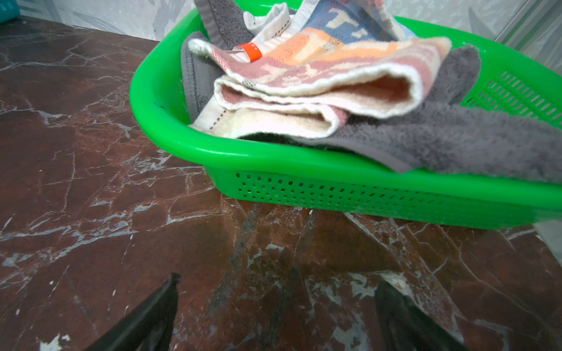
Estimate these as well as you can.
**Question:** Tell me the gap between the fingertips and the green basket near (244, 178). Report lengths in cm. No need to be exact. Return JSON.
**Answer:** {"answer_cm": 7}

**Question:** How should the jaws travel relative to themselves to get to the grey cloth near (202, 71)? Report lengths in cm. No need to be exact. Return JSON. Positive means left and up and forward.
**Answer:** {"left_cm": 5, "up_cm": 9, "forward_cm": 10}

